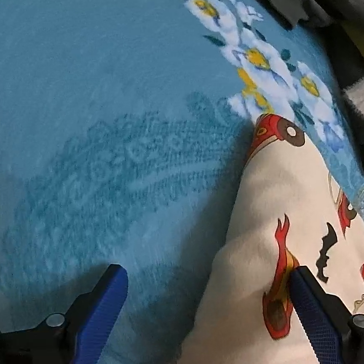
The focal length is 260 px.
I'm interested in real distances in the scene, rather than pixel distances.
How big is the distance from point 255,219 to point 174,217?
0.04m

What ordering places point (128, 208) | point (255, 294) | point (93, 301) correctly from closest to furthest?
point (93, 301) → point (255, 294) → point (128, 208)

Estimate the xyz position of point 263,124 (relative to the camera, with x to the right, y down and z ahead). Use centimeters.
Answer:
(5.3, -3.8, 16.2)

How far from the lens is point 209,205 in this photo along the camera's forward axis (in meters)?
0.15

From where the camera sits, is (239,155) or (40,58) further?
(239,155)

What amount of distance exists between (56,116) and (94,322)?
9.7 centimetres

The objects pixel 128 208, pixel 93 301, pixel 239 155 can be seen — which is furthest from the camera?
pixel 239 155

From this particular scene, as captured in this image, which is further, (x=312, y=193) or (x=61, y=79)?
(x=312, y=193)

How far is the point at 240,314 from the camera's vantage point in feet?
0.34

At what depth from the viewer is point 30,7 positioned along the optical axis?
0.12 metres

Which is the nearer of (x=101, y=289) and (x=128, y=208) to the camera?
(x=101, y=289)

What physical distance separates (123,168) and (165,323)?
85 mm

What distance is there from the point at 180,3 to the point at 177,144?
127 mm

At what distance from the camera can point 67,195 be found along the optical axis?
0.12 metres

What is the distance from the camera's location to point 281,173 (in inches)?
5.62

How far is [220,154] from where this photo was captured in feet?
0.54

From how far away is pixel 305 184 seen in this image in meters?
0.14

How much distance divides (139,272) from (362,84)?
11.72 inches

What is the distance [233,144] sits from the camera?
17.0cm

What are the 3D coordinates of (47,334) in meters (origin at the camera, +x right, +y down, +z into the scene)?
(-0.046, 0.049, 0.066)

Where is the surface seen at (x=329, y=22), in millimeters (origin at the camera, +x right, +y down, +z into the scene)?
(172, -199, 233)

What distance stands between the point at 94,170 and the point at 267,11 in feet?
0.82

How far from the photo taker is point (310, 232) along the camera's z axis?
13.2 cm
